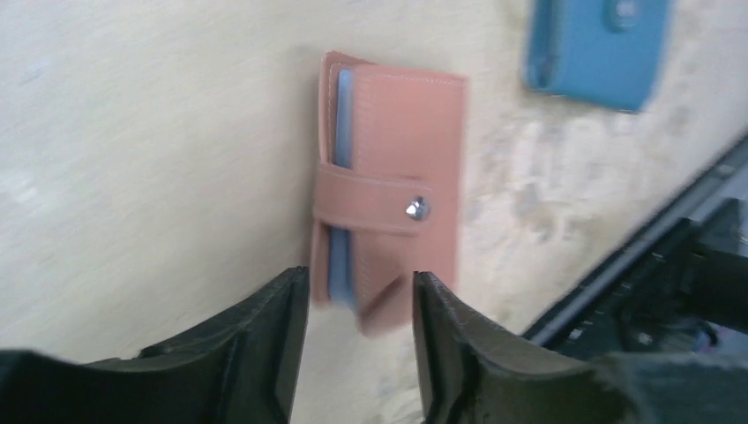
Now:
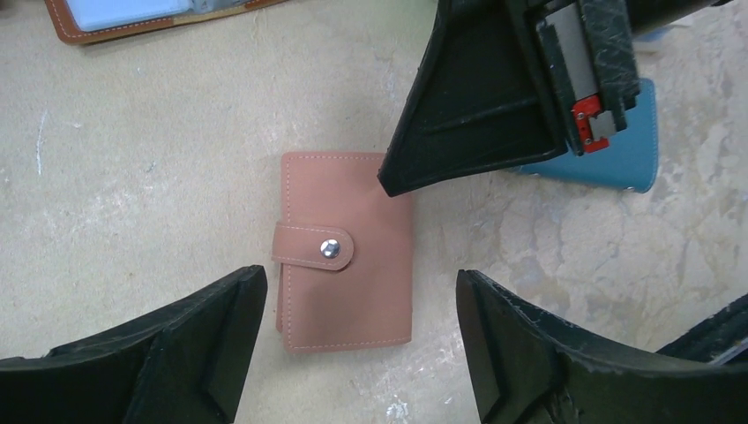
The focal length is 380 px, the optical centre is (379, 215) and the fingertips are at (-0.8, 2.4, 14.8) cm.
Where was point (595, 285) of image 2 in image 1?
[576, 207]
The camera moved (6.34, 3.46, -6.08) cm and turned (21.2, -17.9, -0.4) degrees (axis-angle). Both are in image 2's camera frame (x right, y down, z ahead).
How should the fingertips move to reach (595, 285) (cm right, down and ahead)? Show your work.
Same point in image 1: (576, 207)
Lens distortion: small
With the camera's turn undone = (576, 207) rotated by (-21.2, 17.9, 0.4) degrees = (789, 376)
Disparity in x = 789 - 595 = 194 px
Pixels from centre = 789 - 379 = 410 px
Depth = (focal length × move right - pixels from centre × move ahead) / disparity = (380 × 6.34 - 410 × (-6.08)) / 194 = (2409.2 - (-2492.8)) / 194 = 4902 / 194 = 25.3 cm
Right of the camera = (x - centre x) × depth / focal length = (595 - 379) × 25.3 / 380 = 14.4 cm
Down from the camera = (y - centre y) × depth / focal length = (285 - 215) × 25.3 / 380 = 4.7 cm
Offset = (right, down, depth) - fingertips = (14.4, 4.7, 25.3) - (-0.8, 2.4, 14.8) = (15.2, 2.3, 10.5) cm
Would closing now pinch that exact spot? no
